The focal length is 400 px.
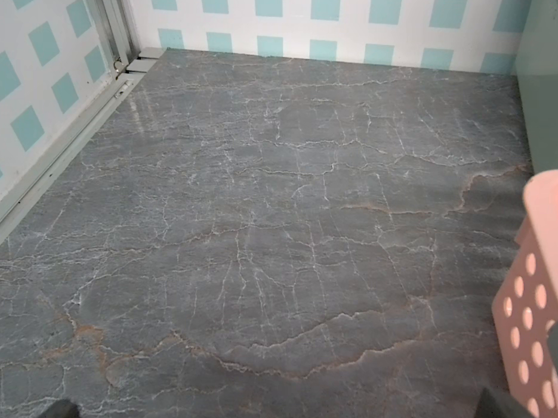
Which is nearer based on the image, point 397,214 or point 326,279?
point 326,279

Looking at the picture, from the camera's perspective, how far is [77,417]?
0.096 metres

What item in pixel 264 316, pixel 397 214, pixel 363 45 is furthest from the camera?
pixel 363 45

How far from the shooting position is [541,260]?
0.139 metres

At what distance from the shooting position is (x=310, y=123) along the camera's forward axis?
33.4cm

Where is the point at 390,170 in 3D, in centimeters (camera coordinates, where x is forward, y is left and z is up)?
(29.2, -8.1, 2.6)

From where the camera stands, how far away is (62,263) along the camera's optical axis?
245 mm

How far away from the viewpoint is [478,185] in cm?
27.9

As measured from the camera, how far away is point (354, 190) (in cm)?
27.9

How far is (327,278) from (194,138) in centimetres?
16.3

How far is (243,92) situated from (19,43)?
20.4cm

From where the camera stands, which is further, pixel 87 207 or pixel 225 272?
pixel 87 207

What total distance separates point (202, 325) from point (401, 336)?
0.342ft

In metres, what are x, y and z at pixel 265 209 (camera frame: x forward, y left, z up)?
(0.270, 0.009, 0.000)

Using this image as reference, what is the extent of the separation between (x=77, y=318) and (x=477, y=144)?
0.296 m

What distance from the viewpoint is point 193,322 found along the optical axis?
8.53 inches

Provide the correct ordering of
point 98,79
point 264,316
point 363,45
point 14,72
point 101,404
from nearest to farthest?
point 101,404
point 264,316
point 14,72
point 363,45
point 98,79

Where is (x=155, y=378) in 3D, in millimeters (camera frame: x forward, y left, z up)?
(197, 60, -77)

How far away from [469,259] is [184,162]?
20.5cm

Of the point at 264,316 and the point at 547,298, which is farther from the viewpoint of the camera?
the point at 264,316

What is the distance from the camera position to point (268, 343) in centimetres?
20.7

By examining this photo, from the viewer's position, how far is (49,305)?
22.6cm

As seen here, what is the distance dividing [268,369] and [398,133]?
206 mm
